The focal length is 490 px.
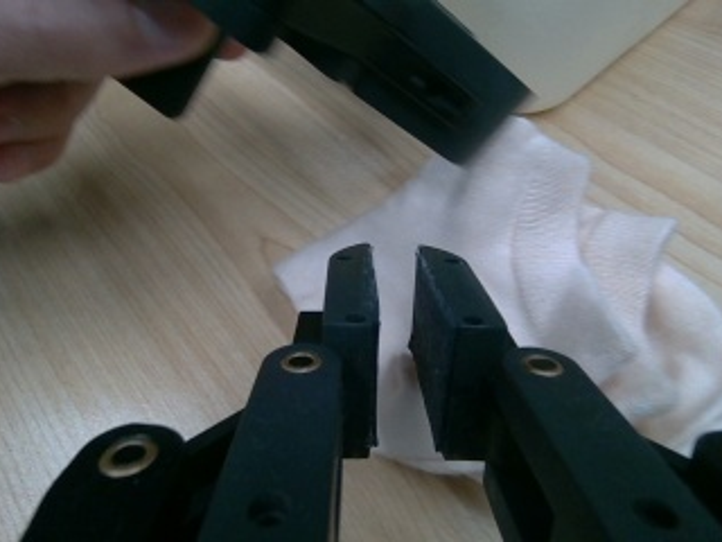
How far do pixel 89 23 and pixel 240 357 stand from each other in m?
0.088

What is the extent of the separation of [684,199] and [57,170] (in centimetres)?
22.3

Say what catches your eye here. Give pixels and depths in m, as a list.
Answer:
- pale sock (565,281): 0.100 m

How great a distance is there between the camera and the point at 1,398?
0.134 meters

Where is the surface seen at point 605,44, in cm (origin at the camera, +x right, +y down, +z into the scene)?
(9.0, -8.4, 18.1)

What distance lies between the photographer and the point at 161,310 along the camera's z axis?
148 mm

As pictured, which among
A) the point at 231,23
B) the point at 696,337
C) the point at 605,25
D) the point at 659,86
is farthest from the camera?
the point at 659,86

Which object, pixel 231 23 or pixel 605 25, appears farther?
pixel 605 25

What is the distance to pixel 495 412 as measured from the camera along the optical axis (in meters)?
0.072

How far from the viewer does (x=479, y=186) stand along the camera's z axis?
11.6cm

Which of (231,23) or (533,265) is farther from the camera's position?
(533,265)

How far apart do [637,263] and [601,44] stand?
113 millimetres

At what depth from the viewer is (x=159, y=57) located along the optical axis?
0.109 metres

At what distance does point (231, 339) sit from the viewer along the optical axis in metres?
0.142

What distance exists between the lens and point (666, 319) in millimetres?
104

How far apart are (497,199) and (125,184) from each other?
0.439 ft

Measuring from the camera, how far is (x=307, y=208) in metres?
0.167

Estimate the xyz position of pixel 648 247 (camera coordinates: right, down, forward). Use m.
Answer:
(0.061, -0.005, 0.104)
